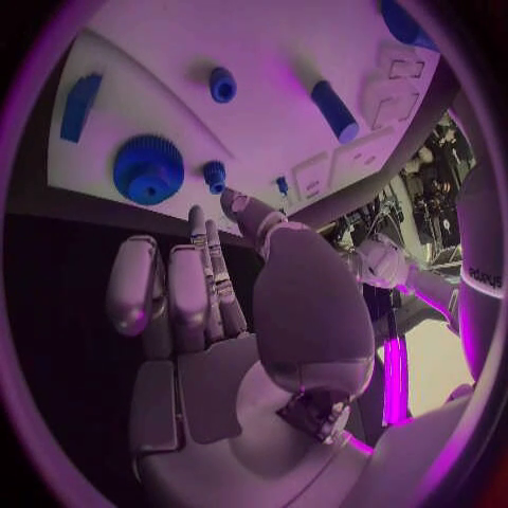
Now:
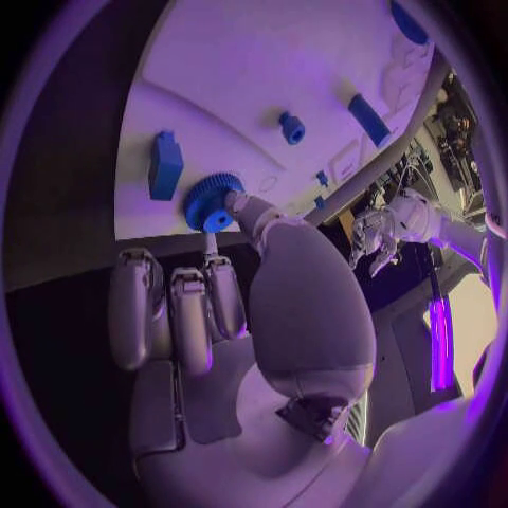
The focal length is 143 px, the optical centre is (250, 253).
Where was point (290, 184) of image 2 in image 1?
[241, 179]
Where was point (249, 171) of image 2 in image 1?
[185, 143]
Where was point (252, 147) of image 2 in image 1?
[186, 111]
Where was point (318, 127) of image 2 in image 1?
[272, 109]
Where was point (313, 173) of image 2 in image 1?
[272, 176]
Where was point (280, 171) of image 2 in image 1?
[227, 157]
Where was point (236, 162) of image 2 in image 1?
[168, 126]
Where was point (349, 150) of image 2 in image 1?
[316, 161]
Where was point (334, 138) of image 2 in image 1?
[297, 136]
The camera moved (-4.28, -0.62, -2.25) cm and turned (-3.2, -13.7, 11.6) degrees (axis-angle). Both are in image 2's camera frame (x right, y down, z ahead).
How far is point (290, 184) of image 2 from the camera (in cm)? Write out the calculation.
Same point in image 1: (241, 179)
Lens distortion: too large to triangulate
Estimated depth ≈ 18.6 cm
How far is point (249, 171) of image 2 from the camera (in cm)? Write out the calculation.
Same point in image 1: (185, 143)
Lens distortion: too large to triangulate
Estimated depth ≈ 12.8 cm
